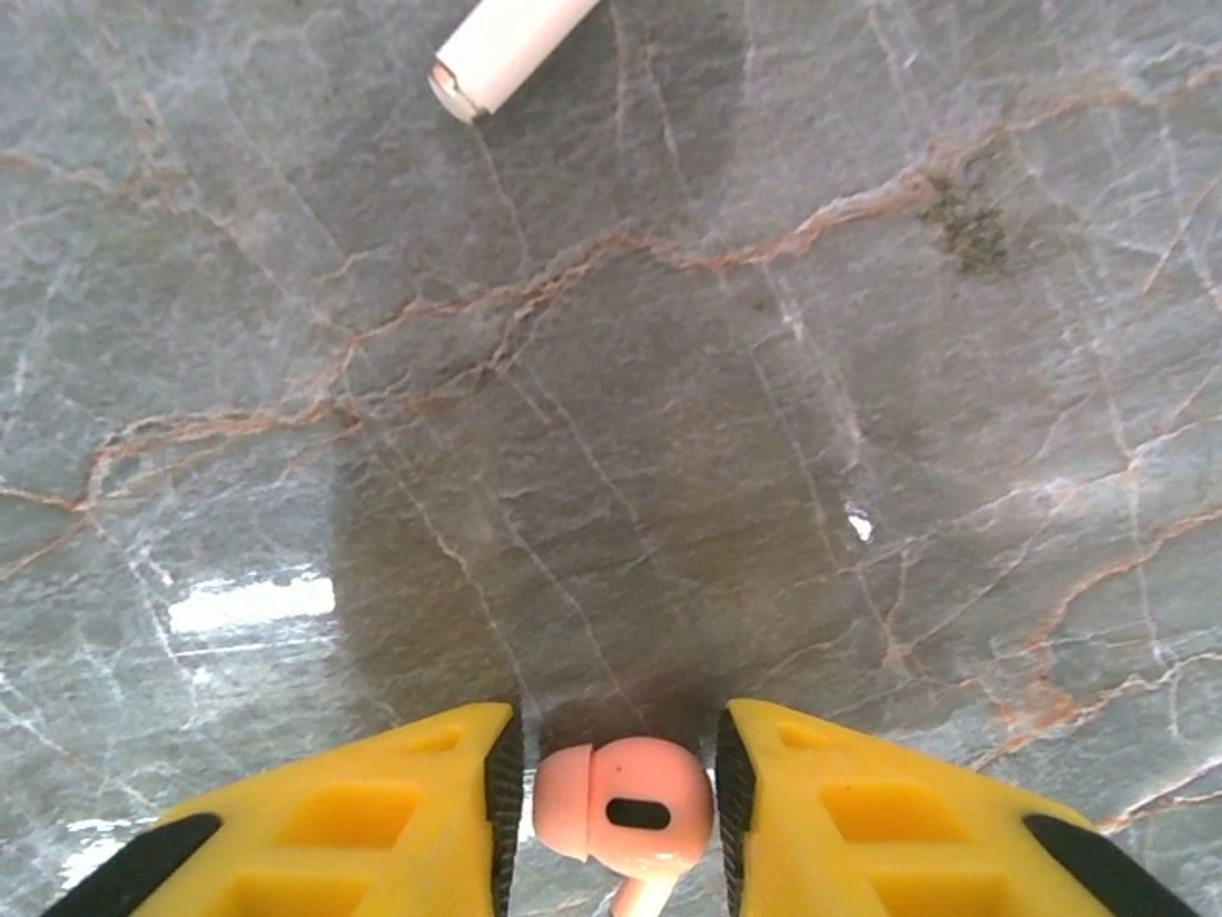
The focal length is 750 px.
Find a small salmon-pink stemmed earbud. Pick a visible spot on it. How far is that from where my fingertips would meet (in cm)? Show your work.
Where the fingertips would meet: pixel (621, 733), depth ≈ 9.3 cm
Small salmon-pink stemmed earbud: pixel (625, 803), depth ≈ 8.4 cm
Ahead = object depth − fingertip depth = 8.4 − 9.3 = -0.9 cm
Right of the fingertips ≈ 0.0 cm
Down from the fingertips ≈ 0.4 cm
Total distance = √(ahead² + right² + down²) = √((-0.9)² + 0.0² + 0.4²) = 1.0 cm
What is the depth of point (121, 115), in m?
0.06
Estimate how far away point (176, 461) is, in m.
0.08
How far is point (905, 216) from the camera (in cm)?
7.1
